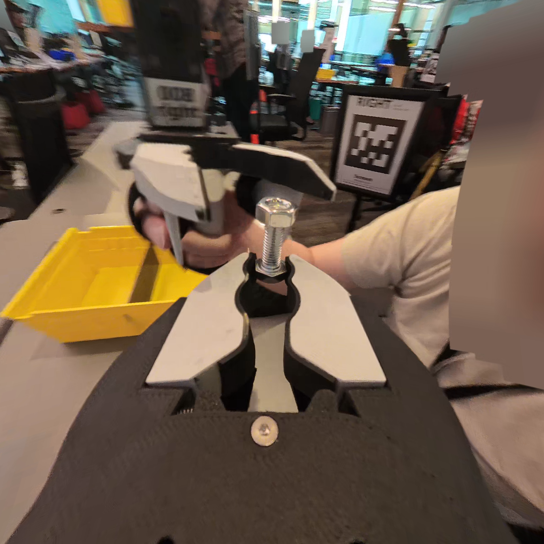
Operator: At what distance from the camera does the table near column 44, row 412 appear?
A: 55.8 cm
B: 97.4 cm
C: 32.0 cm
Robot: C
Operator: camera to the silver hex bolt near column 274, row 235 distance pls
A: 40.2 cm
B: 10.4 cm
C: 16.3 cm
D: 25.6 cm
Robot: B
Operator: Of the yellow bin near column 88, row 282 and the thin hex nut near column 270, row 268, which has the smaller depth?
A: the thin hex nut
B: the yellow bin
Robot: A
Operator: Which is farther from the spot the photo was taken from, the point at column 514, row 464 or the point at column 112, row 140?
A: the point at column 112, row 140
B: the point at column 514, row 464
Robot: A
